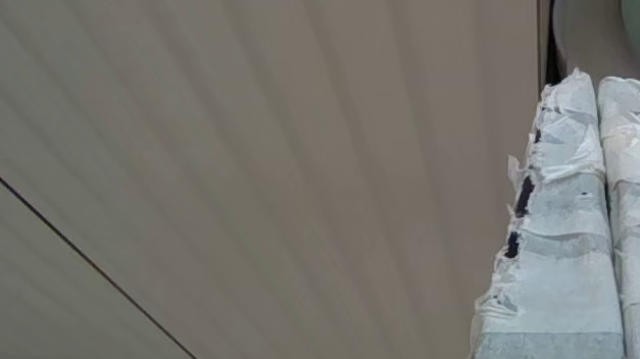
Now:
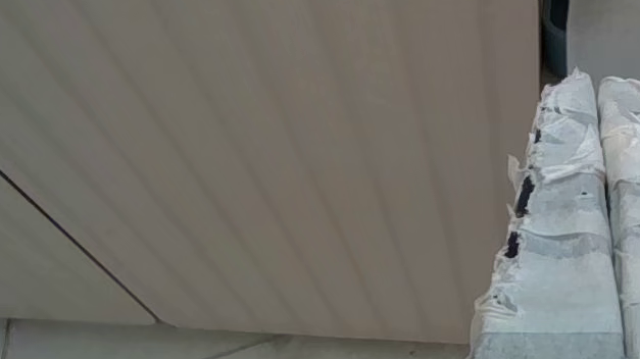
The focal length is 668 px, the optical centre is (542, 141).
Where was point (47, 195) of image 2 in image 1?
[126, 280]
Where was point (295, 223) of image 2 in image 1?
[335, 303]
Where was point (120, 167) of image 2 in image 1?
[192, 263]
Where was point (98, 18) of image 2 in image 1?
[190, 167]
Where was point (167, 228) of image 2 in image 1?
[225, 305]
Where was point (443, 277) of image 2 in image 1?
[459, 342]
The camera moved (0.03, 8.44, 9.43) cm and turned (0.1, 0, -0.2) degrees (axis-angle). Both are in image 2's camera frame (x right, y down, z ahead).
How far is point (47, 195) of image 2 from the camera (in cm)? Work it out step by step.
Same point in image 1: (126, 280)
Lens distortion: too large to triangulate
Depth by eye ≈ 50.0 cm
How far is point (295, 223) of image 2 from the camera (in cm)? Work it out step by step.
Same point in image 1: (335, 303)
Lens distortion: small
With the camera's turn undone = (335, 303) rotated by (-0.1, 0, 0.2) degrees = (334, 304)
Disparity in y = 304 − 223 = 81 px
Pixels from centre = 304 − 141 = 163 px
Depth = (focal length × move down − pixels from centre × move ahead) ÷ disparity = (668 × 8.44 − 163 × 9.43) ÷ 81 = (5637.92 − 1537.09) ÷ 81 = 4100.83 ÷ 81 = 50.6 cm
